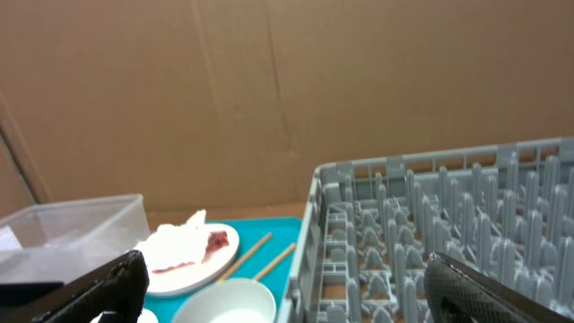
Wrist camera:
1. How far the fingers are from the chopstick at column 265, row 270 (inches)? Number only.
15
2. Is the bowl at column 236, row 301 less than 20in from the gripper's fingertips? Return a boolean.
True
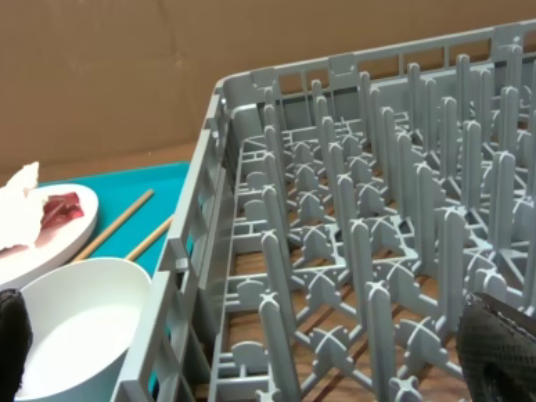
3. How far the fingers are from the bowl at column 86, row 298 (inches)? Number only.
12
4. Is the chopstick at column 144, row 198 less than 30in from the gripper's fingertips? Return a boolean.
True
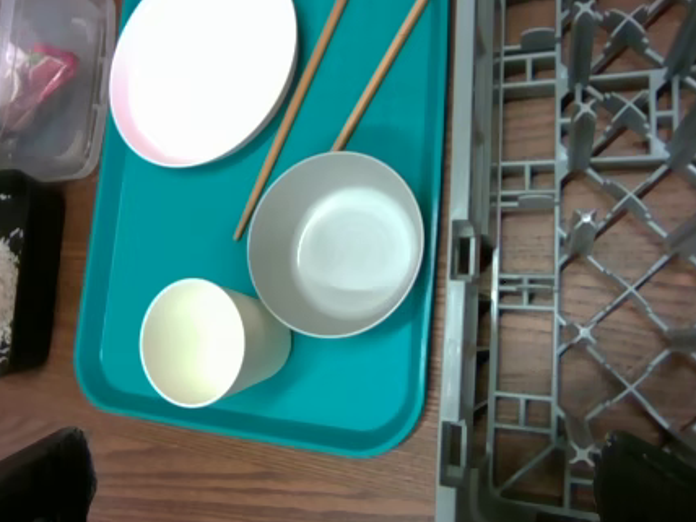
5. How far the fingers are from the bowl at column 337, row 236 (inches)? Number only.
11
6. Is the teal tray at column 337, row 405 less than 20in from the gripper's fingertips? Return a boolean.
True
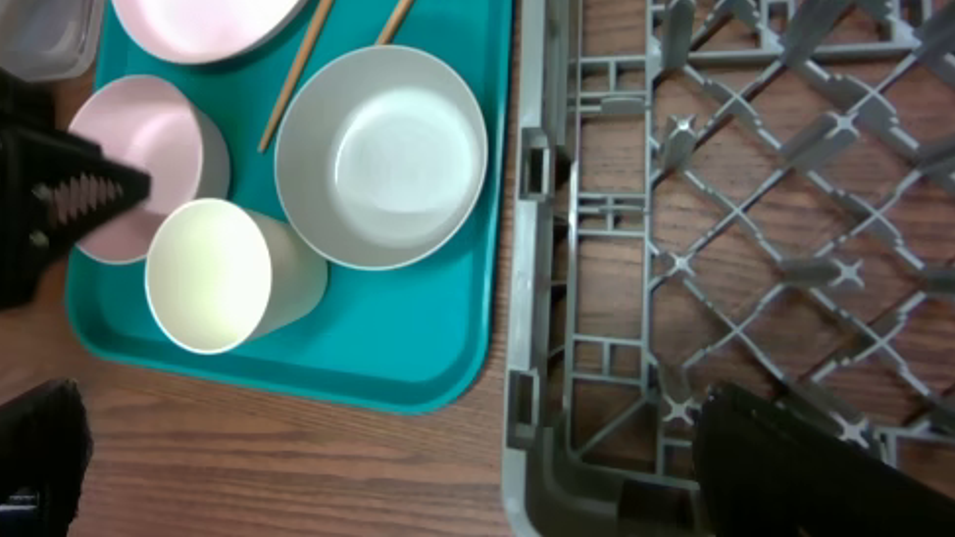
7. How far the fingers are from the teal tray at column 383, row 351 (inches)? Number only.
11
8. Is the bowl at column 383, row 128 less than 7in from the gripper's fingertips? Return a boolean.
False
